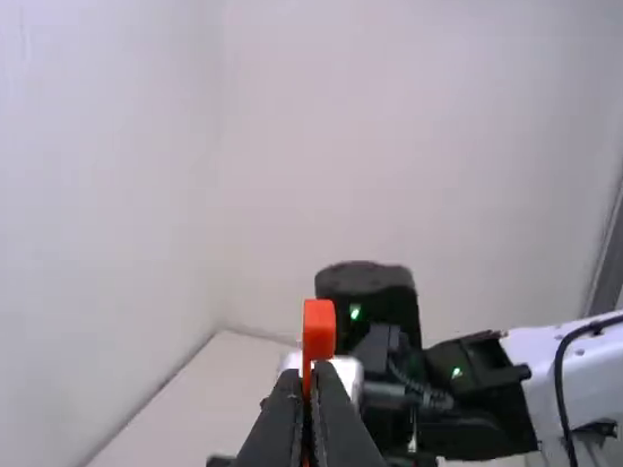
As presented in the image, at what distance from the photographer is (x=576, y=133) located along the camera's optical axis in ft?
2.542

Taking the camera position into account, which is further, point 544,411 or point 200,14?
point 200,14

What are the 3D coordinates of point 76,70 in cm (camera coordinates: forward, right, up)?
(56.2, -30.5, 21.1)

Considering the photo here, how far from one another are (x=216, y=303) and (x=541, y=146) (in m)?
0.774

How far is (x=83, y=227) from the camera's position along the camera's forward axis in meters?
0.616

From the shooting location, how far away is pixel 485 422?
28.2 cm

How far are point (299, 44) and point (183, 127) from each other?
0.279m

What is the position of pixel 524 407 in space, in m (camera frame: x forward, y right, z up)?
(0.289, 0.139, -0.114)

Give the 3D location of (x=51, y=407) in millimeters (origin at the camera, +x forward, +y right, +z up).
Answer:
(607, -362, -242)

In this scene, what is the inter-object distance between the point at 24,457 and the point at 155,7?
2.226ft

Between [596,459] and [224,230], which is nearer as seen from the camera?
[596,459]

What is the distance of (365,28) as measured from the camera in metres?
0.823

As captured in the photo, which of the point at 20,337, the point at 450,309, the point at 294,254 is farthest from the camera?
the point at 294,254

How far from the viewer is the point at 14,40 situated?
47.5cm

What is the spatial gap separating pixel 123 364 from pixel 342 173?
54.4cm

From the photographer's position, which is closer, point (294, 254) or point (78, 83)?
point (78, 83)

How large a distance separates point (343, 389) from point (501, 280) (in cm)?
88.6

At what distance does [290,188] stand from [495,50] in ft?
1.542

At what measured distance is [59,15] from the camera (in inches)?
20.65

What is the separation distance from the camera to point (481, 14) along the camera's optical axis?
0.764 metres

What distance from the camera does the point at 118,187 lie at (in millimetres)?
675

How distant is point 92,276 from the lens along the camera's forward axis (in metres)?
0.648

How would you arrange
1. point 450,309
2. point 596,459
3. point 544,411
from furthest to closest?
point 450,309
point 596,459
point 544,411
